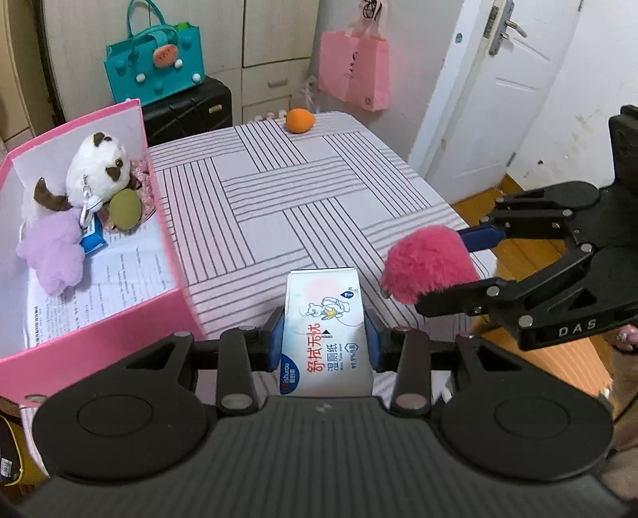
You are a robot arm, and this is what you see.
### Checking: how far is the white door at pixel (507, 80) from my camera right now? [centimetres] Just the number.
85.2

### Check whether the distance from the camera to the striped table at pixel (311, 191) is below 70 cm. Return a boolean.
True

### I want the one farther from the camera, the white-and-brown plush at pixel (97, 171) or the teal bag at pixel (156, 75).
teal bag

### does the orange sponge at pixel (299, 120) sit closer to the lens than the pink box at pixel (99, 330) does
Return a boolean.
False

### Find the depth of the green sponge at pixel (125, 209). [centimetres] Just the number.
27.1

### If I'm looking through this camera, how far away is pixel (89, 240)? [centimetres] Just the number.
25.1

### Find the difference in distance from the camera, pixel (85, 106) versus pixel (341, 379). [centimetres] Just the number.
55.0

